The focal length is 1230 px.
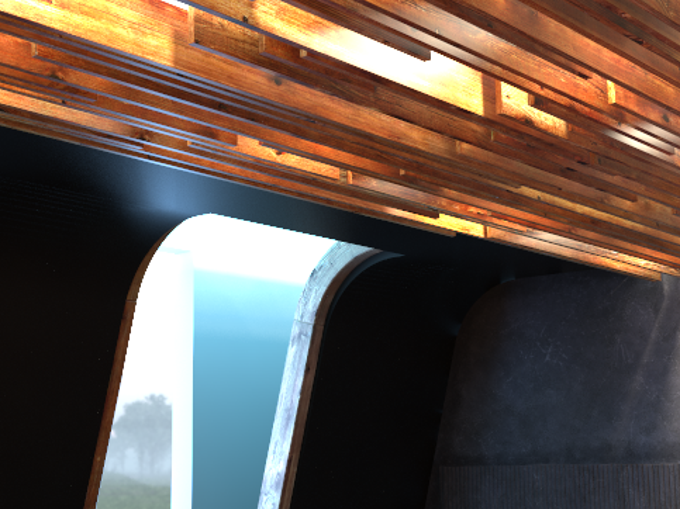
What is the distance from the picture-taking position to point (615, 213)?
19.8 ft

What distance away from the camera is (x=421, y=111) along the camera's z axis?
440 cm

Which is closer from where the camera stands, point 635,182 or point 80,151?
point 80,151

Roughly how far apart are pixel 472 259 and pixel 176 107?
4.15 metres

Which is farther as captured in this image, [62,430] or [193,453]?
[193,453]

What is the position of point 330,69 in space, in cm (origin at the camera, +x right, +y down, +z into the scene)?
(-3, -59, 388)

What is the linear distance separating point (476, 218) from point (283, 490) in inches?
110

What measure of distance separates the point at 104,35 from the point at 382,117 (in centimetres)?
135

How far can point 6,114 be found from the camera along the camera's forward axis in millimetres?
4164

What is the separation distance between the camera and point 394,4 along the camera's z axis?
334 centimetres

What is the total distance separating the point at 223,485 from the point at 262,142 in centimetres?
478

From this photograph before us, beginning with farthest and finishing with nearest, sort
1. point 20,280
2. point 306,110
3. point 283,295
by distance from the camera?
point 283,295
point 20,280
point 306,110

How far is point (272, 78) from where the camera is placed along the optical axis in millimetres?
4088

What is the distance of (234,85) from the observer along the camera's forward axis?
393 centimetres

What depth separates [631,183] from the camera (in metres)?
5.54

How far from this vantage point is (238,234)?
936 centimetres

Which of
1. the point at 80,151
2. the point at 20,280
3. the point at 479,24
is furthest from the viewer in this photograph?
the point at 20,280

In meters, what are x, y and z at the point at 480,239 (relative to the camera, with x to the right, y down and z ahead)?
(0.83, -0.09, 7.33)

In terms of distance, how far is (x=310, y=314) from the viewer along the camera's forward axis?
810 centimetres

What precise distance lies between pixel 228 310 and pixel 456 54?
570cm

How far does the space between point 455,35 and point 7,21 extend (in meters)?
1.27

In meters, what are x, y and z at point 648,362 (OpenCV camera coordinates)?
(2.06, 0.71, 8.38)

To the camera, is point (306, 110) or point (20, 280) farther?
point (20, 280)
